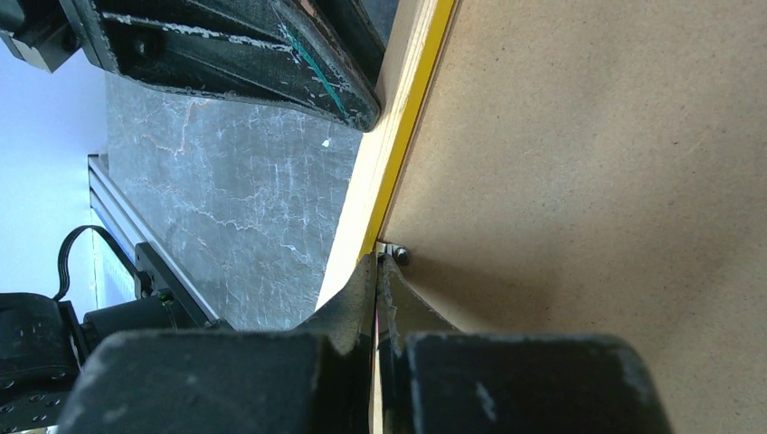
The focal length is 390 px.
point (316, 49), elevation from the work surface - 37 millimetres
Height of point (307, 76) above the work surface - 33 millimetres
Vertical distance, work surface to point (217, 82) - 49 millimetres
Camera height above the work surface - 112 millimetres
